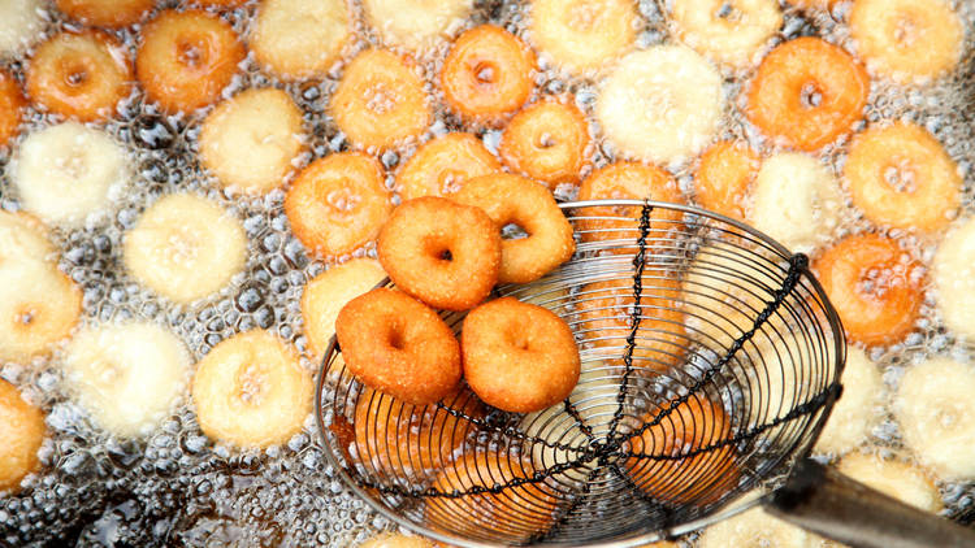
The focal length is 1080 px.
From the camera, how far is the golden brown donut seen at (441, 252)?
0.507 m

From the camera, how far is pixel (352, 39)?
0.588 m

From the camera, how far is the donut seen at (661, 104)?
0.551 m

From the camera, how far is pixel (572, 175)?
0.568 m

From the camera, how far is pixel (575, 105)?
0.580 m

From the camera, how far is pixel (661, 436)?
0.543 m

